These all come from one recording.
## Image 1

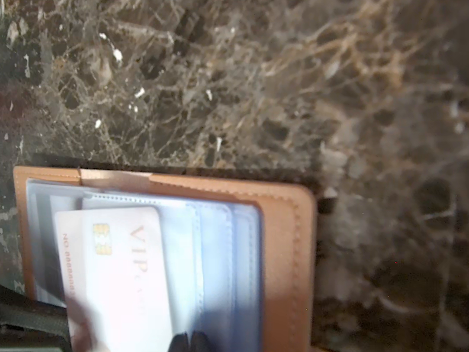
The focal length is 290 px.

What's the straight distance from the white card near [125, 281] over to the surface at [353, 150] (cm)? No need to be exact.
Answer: about 8 centimeters
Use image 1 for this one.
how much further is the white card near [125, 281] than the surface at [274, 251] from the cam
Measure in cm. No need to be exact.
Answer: about 2 centimeters
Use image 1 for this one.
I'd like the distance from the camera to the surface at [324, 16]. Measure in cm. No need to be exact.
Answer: about 8 centimeters
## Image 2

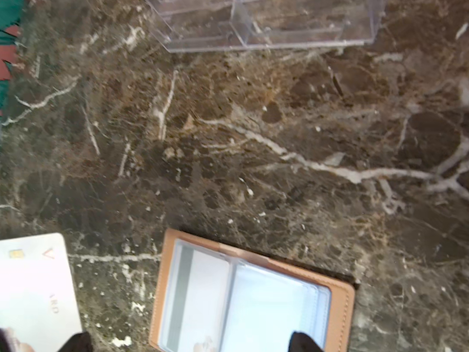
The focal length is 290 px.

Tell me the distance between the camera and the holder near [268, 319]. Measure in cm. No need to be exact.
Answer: about 21 centimeters
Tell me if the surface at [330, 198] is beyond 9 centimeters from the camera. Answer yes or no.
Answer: yes
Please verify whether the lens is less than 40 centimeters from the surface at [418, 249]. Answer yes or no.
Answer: yes
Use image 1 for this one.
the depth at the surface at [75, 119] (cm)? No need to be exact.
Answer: about 13 centimeters
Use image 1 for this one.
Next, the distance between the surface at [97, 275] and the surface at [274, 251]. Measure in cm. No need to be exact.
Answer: about 7 centimeters
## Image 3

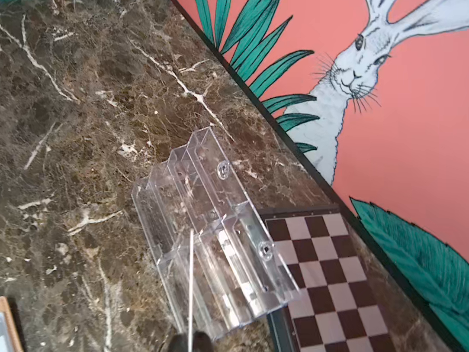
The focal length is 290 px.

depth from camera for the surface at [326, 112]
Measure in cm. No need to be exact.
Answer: about 48 centimeters
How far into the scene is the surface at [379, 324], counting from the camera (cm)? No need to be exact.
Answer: about 36 centimeters
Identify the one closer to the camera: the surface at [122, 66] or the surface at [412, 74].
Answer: the surface at [412, 74]
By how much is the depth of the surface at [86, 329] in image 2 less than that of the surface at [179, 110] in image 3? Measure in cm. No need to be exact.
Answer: 16 centimeters
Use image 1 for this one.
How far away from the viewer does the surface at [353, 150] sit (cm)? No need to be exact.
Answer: about 8 centimeters
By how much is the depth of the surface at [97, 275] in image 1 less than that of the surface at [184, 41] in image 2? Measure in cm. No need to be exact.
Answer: 19 centimeters
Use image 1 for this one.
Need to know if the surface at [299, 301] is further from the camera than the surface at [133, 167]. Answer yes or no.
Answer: no
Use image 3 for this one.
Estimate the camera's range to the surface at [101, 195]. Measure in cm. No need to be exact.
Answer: about 37 centimeters
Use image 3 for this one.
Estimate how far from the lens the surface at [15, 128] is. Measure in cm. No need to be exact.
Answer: about 38 centimeters
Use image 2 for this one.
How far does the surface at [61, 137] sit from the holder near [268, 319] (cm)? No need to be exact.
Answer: about 38 centimeters
